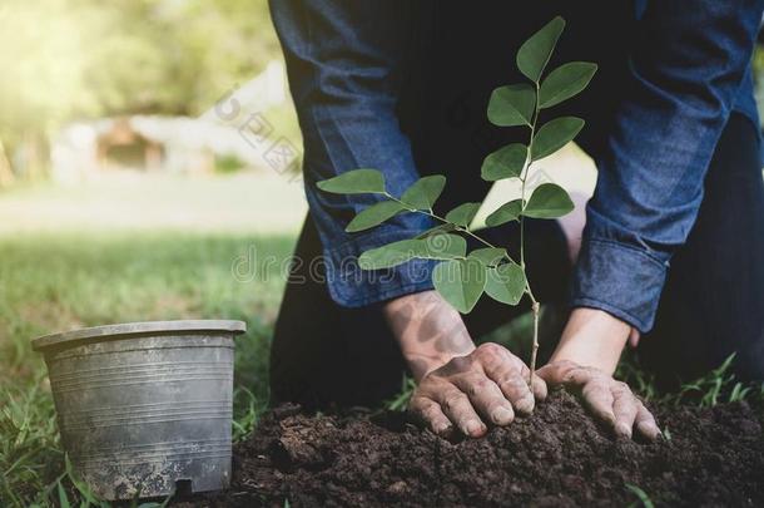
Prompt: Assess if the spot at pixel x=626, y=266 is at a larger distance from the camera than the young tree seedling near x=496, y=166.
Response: Yes.

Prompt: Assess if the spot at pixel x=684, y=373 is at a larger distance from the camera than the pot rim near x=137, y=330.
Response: Yes.

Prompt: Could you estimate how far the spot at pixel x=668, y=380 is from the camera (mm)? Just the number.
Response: 1468

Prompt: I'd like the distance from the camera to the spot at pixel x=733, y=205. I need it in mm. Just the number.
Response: 1422

